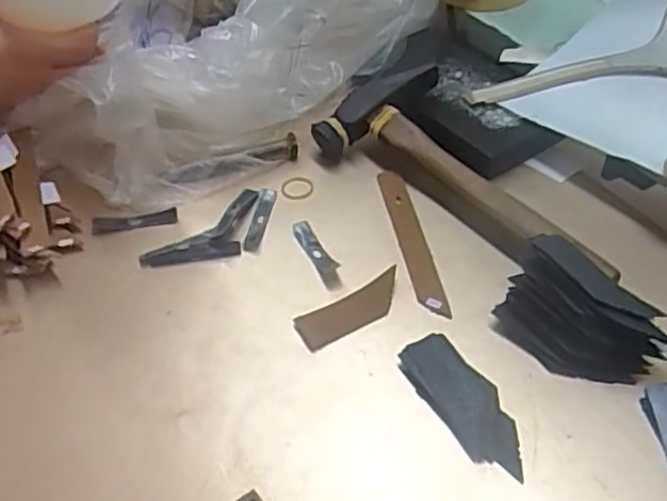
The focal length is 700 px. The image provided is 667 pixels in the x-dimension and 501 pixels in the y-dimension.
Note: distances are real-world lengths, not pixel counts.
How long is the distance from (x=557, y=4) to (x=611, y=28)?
0.348 ft

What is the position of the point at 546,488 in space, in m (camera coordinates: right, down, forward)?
(0.095, 0.106, 0.312)

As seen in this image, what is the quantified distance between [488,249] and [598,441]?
12.4 cm

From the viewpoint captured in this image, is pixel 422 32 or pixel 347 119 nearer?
pixel 347 119

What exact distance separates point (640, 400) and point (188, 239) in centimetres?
26.6

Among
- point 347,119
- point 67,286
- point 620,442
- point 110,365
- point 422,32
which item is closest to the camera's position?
point 620,442

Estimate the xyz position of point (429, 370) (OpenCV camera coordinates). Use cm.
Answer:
(4.9, 6.1, 35.5)

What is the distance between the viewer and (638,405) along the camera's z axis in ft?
1.11

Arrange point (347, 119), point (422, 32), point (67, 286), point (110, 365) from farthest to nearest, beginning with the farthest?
point (422, 32), point (347, 119), point (67, 286), point (110, 365)

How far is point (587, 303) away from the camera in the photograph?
0.34 m

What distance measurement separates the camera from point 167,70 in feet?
1.50

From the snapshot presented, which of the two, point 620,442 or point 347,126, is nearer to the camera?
point 620,442

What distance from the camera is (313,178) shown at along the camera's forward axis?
1.530 ft

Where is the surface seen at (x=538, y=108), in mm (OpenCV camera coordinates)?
(133, -92, 455)

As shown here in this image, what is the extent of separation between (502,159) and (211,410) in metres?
0.24

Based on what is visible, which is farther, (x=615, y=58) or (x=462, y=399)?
(x=615, y=58)

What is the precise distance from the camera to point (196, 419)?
0.35 meters

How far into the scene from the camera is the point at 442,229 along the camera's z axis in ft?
1.41

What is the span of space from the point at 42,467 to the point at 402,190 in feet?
0.85

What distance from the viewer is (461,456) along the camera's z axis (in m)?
0.33

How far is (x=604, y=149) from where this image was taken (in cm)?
41.4

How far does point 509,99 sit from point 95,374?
311 mm

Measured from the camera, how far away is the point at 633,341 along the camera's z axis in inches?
13.32
